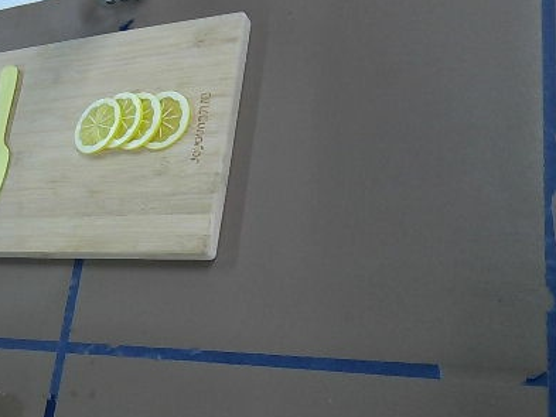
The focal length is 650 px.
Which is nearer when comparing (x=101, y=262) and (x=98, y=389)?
(x=98, y=389)

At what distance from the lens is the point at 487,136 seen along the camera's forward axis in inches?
20.17

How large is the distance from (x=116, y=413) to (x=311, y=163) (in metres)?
0.26

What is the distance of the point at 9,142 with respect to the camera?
0.66 m

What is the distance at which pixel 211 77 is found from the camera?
1.979ft

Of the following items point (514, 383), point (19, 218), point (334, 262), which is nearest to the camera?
point (514, 383)

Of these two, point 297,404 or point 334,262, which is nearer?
point 297,404

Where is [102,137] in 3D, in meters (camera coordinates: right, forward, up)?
(-0.165, 0.610, 0.067)

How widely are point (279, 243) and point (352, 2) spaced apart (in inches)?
9.11

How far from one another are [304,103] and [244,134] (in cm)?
6.0

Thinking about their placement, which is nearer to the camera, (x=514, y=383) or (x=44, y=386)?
(x=514, y=383)

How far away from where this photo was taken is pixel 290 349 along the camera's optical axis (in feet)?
1.64

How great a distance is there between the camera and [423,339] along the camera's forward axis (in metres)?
0.47

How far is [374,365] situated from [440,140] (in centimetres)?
18.2

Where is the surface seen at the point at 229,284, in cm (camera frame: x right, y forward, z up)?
(-4.0, 53.6, -6.3)

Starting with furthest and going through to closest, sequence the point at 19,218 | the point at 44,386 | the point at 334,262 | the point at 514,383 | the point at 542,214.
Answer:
the point at 19,218
the point at 44,386
the point at 334,262
the point at 542,214
the point at 514,383

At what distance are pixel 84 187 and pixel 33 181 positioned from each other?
2.55 inches

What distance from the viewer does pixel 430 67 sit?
1.807 ft

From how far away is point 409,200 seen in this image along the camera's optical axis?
0.51 metres

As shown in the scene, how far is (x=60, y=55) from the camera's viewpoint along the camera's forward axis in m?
0.69

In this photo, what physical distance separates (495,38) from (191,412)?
14.96 inches

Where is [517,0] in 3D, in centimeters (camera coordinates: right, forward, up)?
(18.8, 54.7, 16.4)

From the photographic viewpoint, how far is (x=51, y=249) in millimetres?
593
